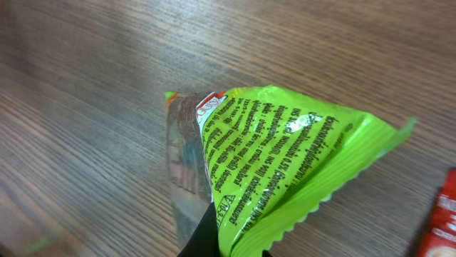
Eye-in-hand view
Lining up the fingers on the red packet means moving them 13.3cm right and 5.4cm down.
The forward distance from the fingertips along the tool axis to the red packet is 3.0cm.
